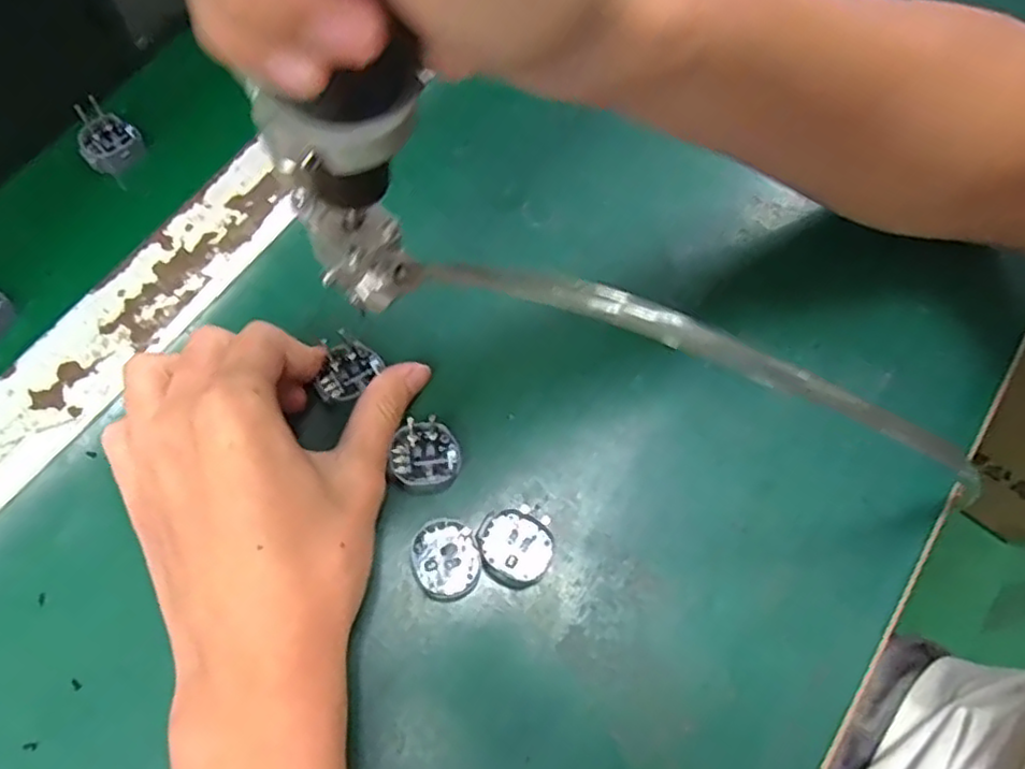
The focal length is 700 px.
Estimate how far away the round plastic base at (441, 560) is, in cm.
26.2
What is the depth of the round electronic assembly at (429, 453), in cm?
27.6
